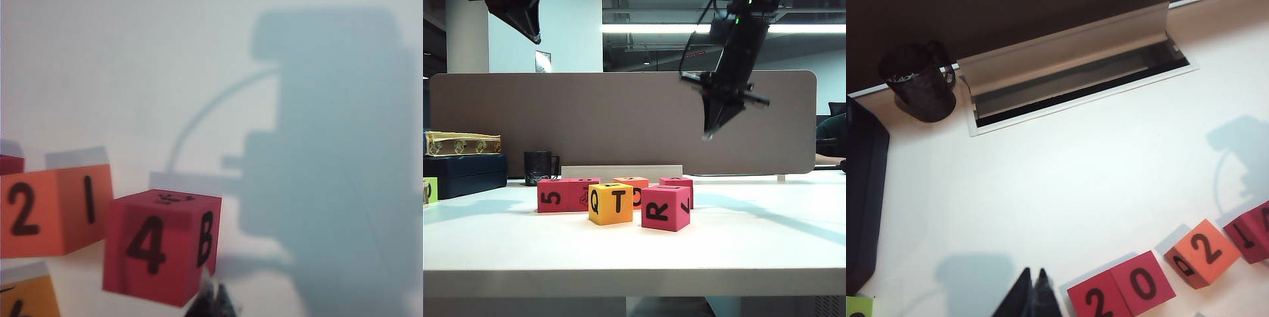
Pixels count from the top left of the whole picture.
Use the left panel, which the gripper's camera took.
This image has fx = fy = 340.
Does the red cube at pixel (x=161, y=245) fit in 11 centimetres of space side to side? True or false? true
